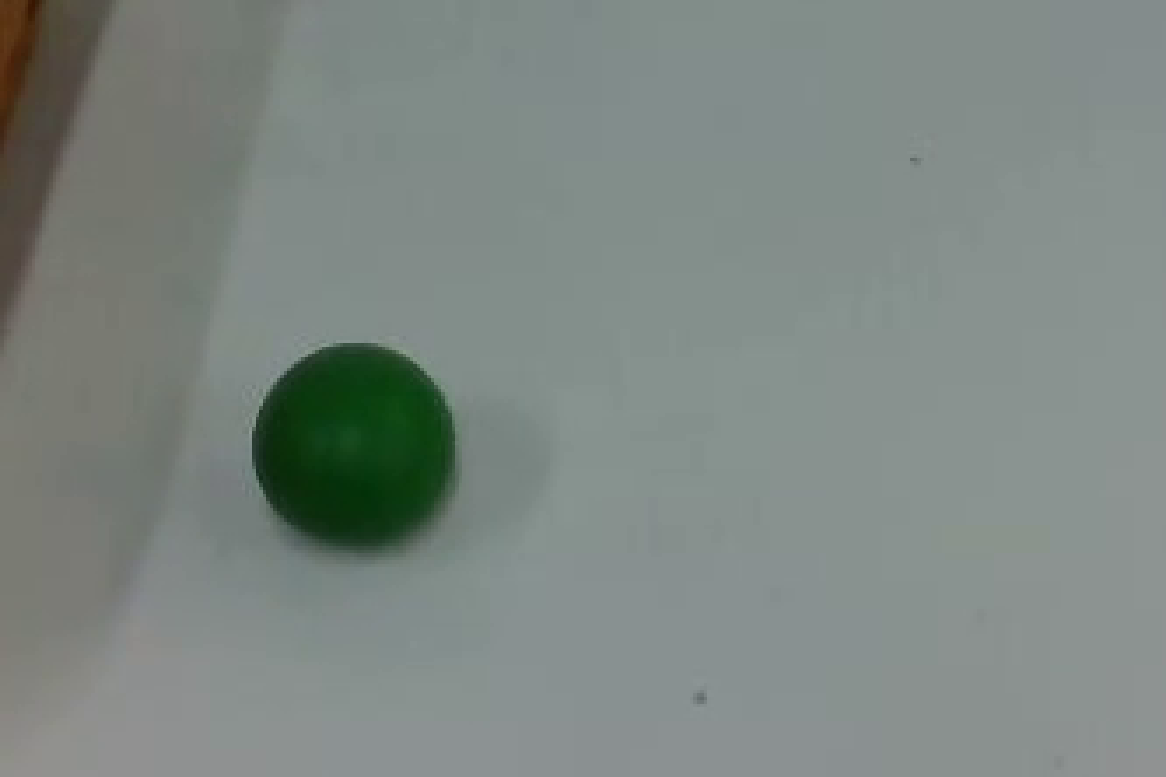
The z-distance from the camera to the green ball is 18 in.
